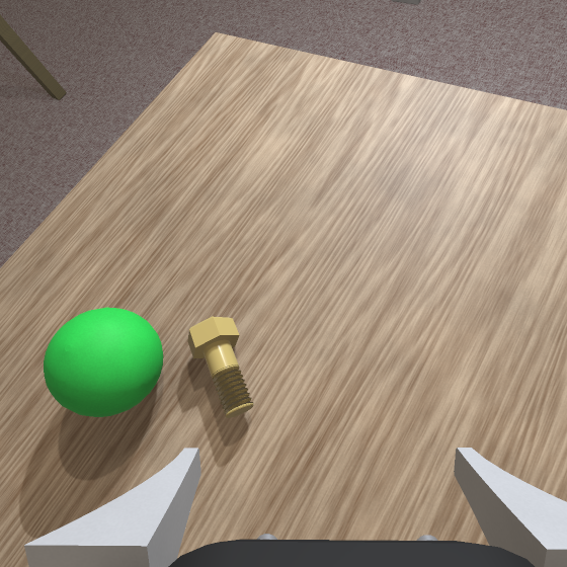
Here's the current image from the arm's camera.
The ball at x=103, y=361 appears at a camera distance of 16 centimeters.
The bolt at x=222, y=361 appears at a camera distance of 18 centimeters.
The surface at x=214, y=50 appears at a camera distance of 33 centimeters.
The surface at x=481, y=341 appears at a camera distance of 18 centimeters.
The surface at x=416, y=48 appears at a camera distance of 138 centimeters.
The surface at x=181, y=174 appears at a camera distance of 27 centimeters.
